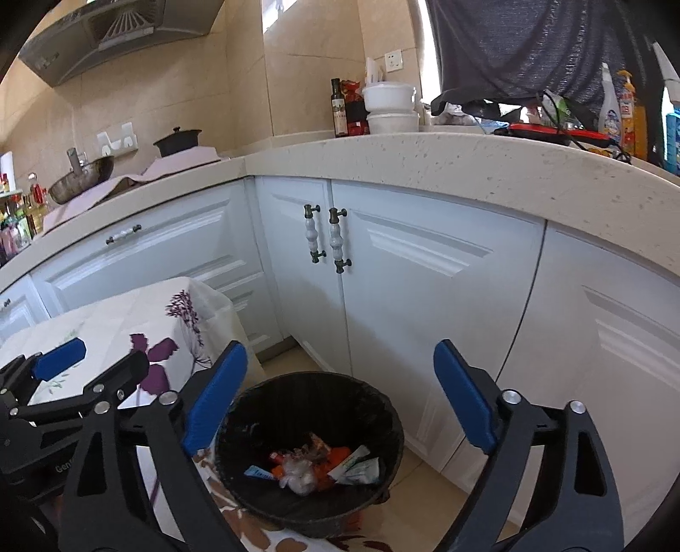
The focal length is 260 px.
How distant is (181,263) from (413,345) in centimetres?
66.0

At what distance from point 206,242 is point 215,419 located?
726 mm

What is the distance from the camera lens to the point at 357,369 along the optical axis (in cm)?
61.8

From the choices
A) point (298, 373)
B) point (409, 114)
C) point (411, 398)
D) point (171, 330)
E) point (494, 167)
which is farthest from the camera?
point (409, 114)

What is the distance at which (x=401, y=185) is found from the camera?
10.74 inches

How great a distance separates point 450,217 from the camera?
10.44 inches

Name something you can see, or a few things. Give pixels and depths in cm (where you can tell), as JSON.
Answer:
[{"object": "white panelled cabinet doors", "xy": [425, 297], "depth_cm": 34.7}, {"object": "beige tiled floor", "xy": [429, 497]}, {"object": "round black plastic waste bin", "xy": [310, 450], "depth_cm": 38.6}]

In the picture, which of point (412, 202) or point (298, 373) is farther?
point (298, 373)

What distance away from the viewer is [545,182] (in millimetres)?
144

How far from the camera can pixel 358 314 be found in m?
0.513

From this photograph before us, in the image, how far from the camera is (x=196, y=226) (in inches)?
26.15

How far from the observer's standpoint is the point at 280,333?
3.245 feet

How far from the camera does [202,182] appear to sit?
61.6cm

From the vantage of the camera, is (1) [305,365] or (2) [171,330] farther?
(1) [305,365]

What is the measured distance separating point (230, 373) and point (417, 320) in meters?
0.324

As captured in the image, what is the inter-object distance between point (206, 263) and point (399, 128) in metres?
0.726

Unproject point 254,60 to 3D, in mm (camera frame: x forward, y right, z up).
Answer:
(678, -315, 775)

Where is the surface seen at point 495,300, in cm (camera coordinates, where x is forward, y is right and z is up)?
(25.5, 17.2, -3.0)
